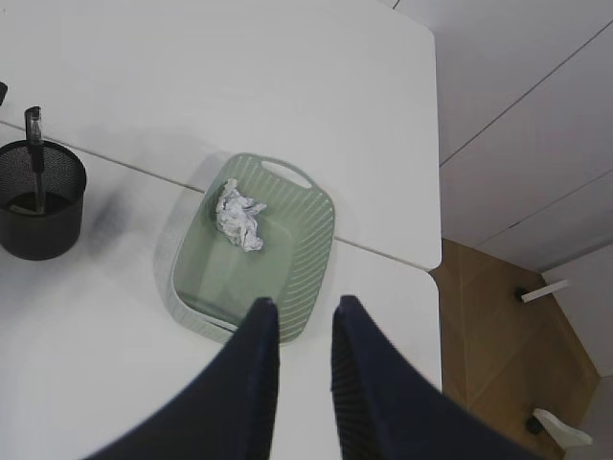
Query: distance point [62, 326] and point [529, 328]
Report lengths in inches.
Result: About 63.5 in apart.
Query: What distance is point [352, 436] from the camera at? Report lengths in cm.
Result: Roughly 8.7 cm from the viewpoint.
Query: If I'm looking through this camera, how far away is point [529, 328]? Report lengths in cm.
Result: I'd say 168.1 cm.
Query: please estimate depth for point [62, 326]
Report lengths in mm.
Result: 475 mm from the camera.
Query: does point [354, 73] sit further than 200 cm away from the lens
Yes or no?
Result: No
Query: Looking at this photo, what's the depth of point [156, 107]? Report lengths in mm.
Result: Roughly 644 mm.
